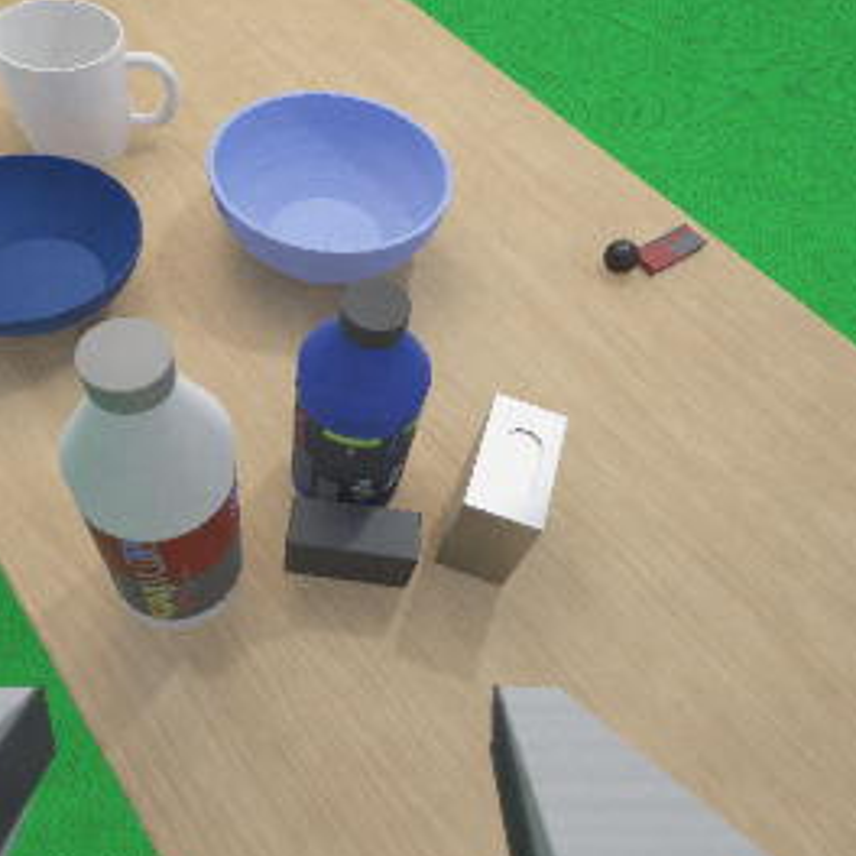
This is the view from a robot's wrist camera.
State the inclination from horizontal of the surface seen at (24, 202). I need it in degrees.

52

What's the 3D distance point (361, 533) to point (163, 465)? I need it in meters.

0.14

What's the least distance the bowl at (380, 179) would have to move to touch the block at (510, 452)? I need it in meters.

0.12

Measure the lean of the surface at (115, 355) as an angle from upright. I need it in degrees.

90

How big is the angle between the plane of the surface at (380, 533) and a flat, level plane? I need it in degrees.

0

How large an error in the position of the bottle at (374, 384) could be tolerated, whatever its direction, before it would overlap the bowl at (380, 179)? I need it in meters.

0.08

